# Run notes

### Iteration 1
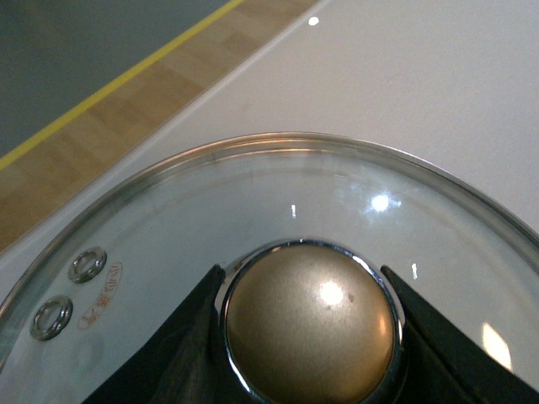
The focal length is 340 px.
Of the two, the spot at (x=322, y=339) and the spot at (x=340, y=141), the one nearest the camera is the spot at (x=322, y=339).
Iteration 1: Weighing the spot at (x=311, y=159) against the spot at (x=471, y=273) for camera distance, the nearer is the spot at (x=471, y=273).
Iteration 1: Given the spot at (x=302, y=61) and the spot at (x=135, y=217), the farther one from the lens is the spot at (x=302, y=61).

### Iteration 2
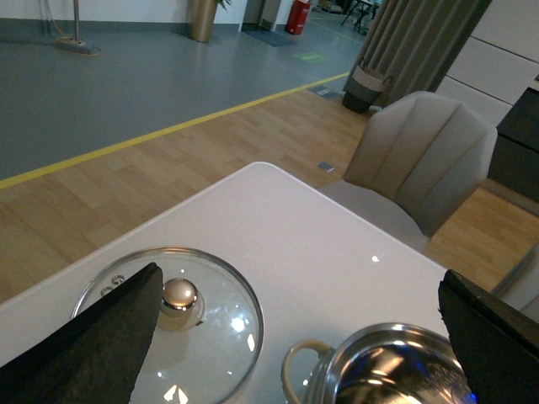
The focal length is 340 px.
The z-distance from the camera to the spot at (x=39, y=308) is 412 mm.
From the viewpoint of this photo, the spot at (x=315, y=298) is 544 mm away.
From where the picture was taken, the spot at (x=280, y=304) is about 513 mm away.
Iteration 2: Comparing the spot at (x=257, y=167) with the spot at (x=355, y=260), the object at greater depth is the spot at (x=257, y=167).
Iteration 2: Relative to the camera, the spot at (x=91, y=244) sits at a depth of 1396 mm.
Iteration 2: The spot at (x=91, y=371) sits 67 mm from the camera.
